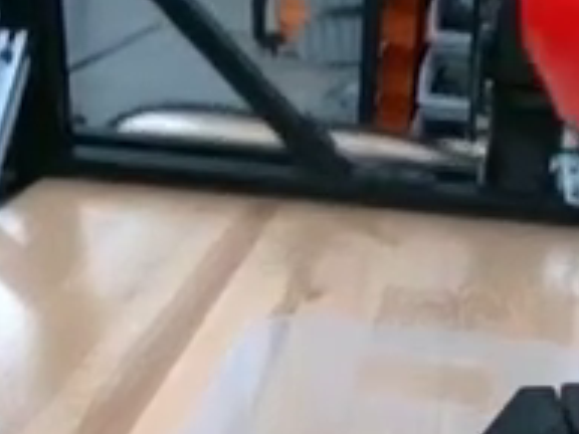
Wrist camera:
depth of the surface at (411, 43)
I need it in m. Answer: 2.54
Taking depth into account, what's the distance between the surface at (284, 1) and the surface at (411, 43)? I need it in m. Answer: 1.33
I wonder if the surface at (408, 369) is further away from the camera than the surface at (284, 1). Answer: no
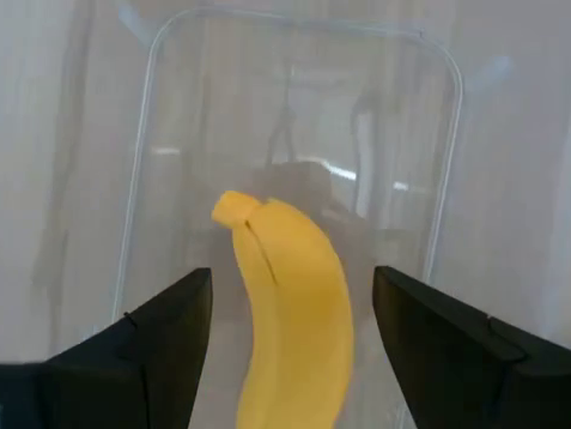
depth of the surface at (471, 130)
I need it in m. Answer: 0.15
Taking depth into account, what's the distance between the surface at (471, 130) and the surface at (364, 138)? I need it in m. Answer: 0.04
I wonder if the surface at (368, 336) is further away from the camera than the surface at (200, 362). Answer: yes
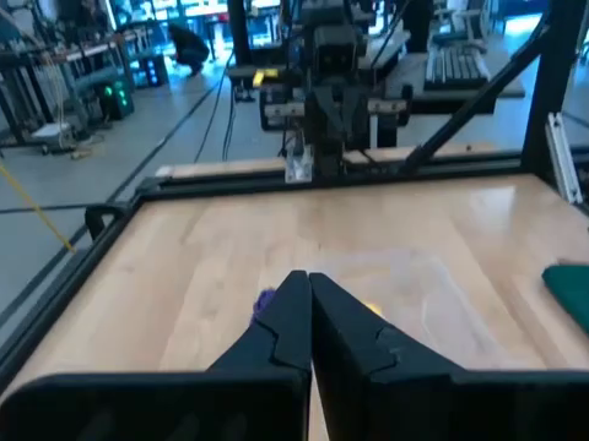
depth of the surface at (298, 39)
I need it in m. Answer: 0.51
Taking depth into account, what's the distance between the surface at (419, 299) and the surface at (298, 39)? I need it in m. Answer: 0.35
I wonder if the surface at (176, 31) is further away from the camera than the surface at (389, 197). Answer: yes
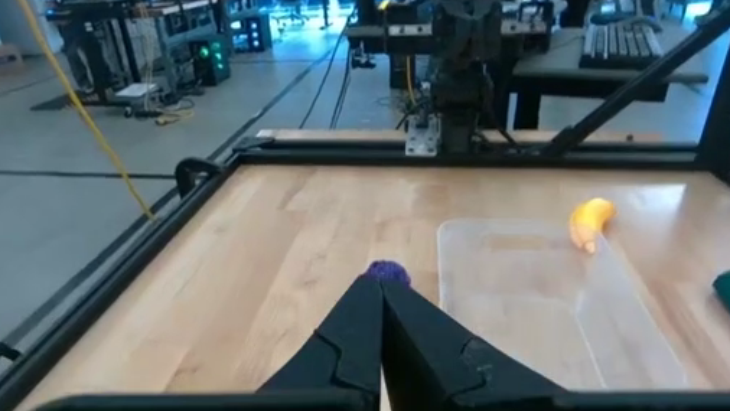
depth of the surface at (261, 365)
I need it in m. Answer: 0.38
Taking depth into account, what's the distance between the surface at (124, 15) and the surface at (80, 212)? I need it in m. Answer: 1.91
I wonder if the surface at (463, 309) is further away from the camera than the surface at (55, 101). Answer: no
